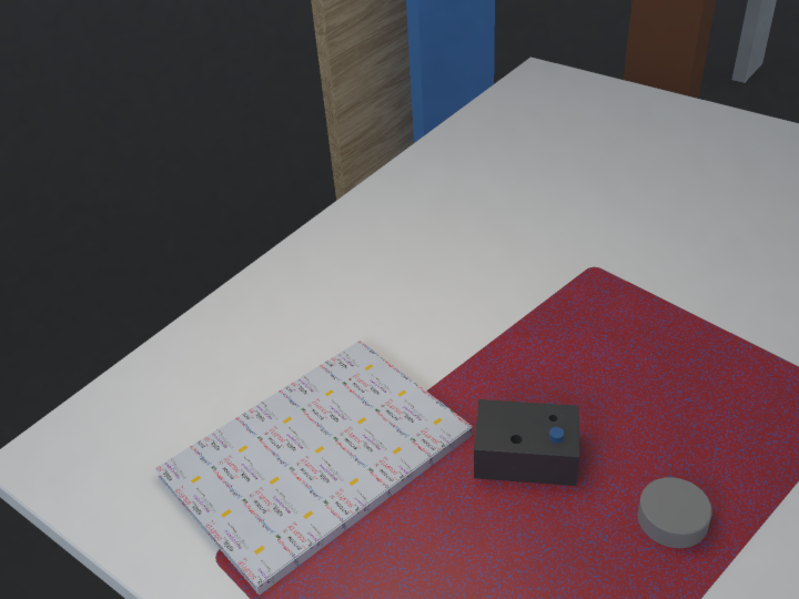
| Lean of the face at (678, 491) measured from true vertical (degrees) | 90 |
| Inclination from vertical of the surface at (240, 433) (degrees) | 90 |
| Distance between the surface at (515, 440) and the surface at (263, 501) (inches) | 9.0 |
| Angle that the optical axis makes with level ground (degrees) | 40 |
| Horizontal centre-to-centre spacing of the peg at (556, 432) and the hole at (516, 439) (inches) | 1.4 |
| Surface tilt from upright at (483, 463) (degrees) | 0 |
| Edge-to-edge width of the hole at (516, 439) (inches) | 0.4 |
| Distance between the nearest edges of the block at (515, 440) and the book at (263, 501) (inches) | 0.2 |
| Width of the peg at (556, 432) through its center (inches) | 0.5 |
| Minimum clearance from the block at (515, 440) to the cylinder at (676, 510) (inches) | 2.2 |
